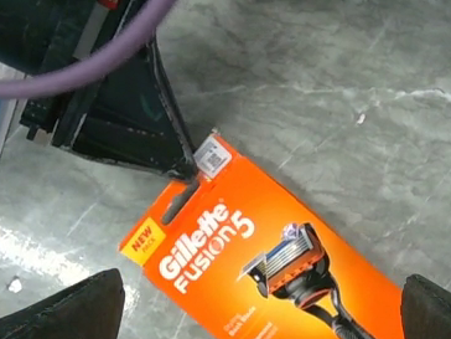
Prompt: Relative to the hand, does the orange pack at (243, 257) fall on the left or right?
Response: left

